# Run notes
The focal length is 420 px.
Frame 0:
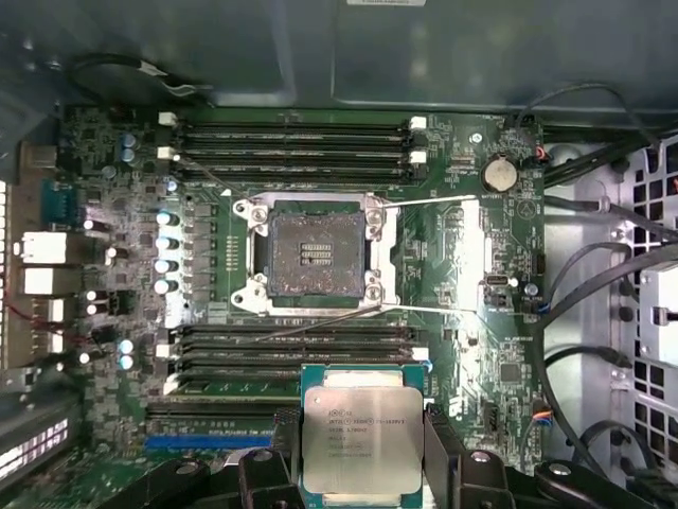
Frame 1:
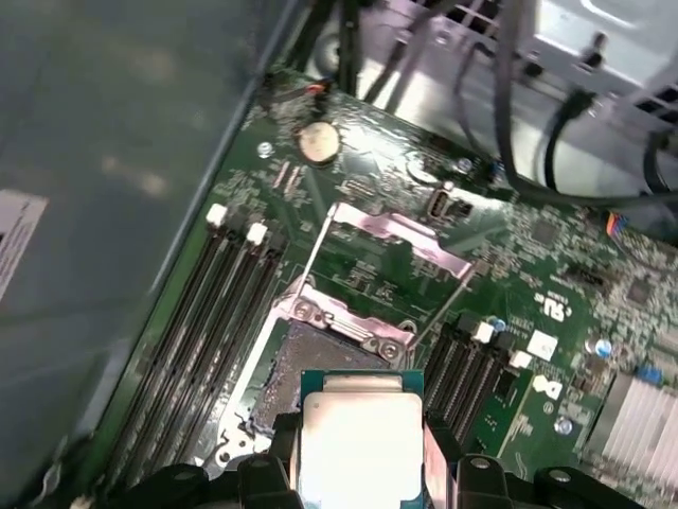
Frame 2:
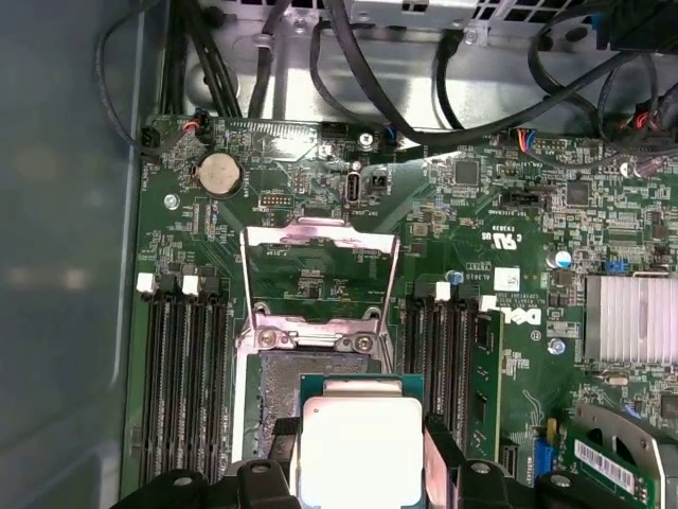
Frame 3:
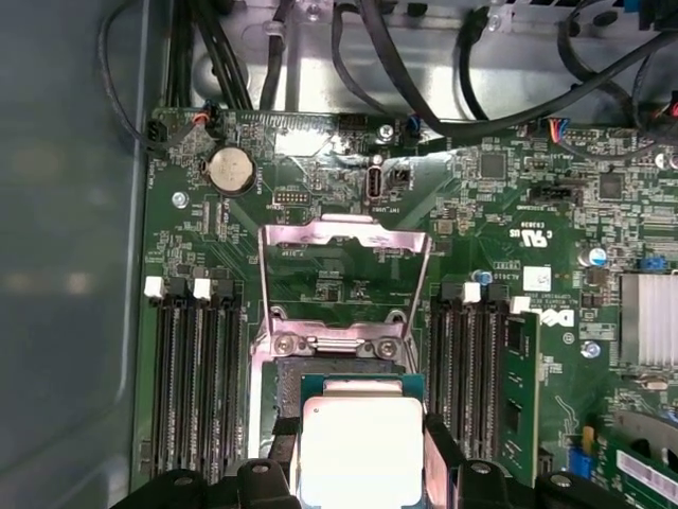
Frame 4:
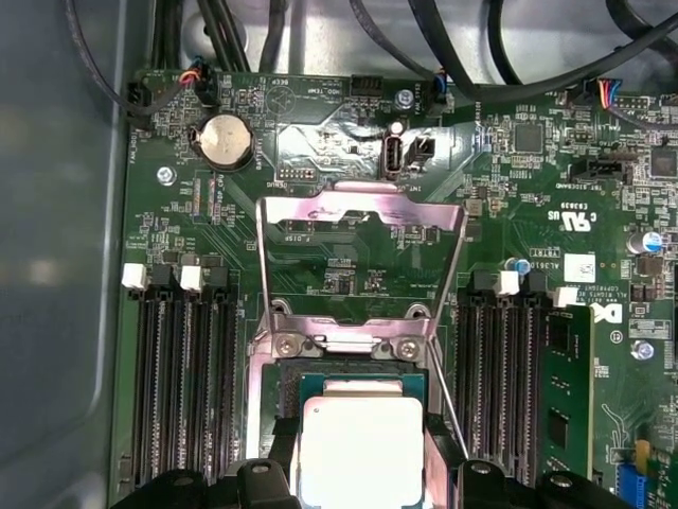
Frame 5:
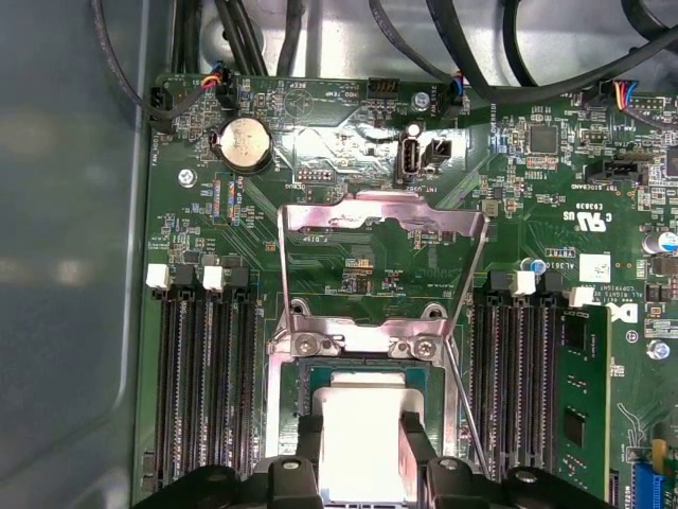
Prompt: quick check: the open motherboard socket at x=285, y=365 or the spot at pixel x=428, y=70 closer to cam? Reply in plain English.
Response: The spot at pixel x=428, y=70, by the look of it.

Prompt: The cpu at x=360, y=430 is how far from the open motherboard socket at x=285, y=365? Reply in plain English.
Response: I'd say 38 mm.

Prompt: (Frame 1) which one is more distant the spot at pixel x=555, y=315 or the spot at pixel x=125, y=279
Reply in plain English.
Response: The more distant is the spot at pixel x=555, y=315.

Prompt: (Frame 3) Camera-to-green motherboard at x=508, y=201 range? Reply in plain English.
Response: It's roughly 199 mm from the lens.

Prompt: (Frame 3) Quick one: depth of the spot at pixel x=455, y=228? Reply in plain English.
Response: About 198 mm.

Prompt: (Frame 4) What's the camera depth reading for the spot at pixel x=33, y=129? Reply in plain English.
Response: The camera is 117 mm from the spot at pixel x=33, y=129.

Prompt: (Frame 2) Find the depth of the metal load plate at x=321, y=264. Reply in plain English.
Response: It's roughly 209 mm from the lens.

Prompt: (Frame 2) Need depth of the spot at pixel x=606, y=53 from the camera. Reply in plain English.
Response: 232 mm from the camera.

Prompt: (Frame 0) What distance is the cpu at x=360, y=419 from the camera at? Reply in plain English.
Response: Roughly 150 mm from the viewpoint.

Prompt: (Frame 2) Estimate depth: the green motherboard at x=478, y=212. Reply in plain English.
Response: It's roughly 212 mm from the lens.

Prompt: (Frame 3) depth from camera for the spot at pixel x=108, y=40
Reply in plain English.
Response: I'd say 160 mm.

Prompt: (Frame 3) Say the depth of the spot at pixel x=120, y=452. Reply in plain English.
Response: I'd say 182 mm.

